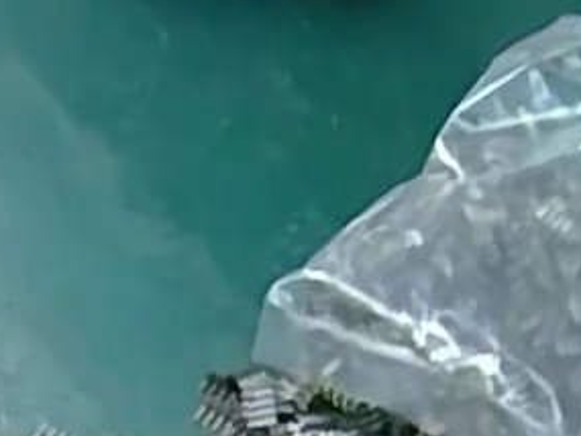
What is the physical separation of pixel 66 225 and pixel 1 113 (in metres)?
0.052

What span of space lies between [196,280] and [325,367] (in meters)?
0.049

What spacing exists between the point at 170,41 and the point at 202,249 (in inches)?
3.94

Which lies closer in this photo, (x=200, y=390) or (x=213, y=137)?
(x=200, y=390)

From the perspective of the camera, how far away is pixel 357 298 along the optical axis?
0.316 meters

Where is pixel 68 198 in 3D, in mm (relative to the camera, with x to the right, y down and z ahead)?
(-61, -5, 358)

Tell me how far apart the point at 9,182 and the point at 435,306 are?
4.93 inches

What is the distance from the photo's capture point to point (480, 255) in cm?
33.3

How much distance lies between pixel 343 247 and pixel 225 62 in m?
0.105

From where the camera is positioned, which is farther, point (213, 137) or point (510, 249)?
point (213, 137)

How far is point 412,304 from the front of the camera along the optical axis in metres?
0.317

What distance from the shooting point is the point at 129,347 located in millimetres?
322

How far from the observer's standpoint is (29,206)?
13.93 inches

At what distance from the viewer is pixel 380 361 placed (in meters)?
0.306

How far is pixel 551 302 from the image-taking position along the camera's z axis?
0.328 meters

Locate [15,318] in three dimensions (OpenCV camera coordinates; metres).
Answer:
(-0.068, 0.025, 0.323)

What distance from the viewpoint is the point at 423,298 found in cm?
31.9

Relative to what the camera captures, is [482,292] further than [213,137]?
No

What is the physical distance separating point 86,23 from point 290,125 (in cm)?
8.1

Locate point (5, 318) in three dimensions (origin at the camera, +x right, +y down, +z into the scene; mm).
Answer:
(-71, 25, 322)

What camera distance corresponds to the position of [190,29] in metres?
0.433
